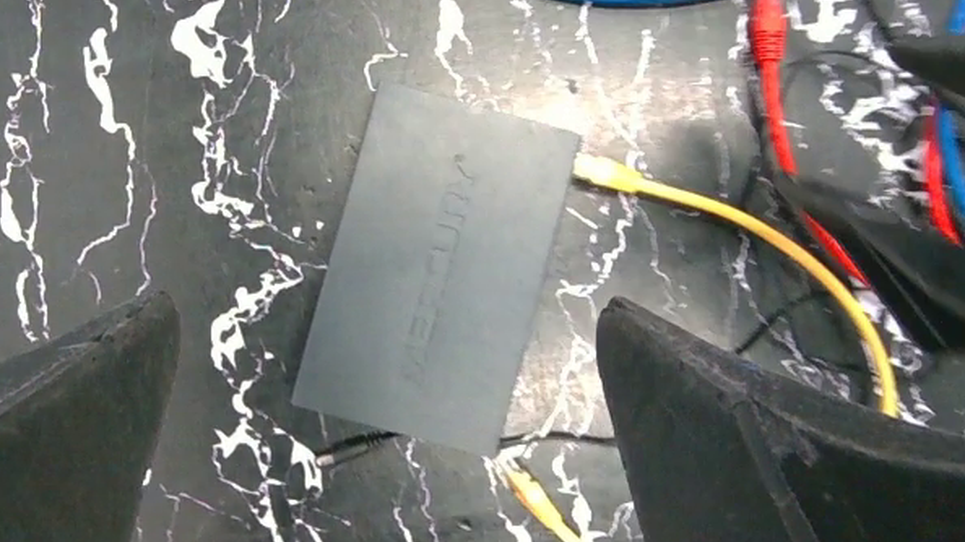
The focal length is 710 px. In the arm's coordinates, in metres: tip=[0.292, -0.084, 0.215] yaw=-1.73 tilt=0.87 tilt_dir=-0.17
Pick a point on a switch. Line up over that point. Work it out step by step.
Switch: pixel (434, 266)
Spot straight below the gripper: (389, 260)
Gap right in the image ≈ 0.021 m
Gap up in the image ≈ -0.003 m
Image right, in the arm's axes = (cos(yaw), sin(yaw)) = (cos(-1.73), sin(-1.73)) = (-0.159, -0.987)
Image up, in the arm's axes = (-sin(yaw), cos(yaw)) = (0.987, -0.159)
Move = gap right × image right + gap up × image up = 0.021 × (-0.159, -0.987) + (-0.003) × (0.987, -0.159) = (-0.006, -0.020) m
New position = tip + move = (0.292, -0.084) + (-0.006, -0.020) = (0.286, -0.104) m
Distance to move = √((-0.006)² + (-0.020)²) = 0.021 m
Lined up before moving (within 0.02 m)? 0.021 ≥ 0.02, so no
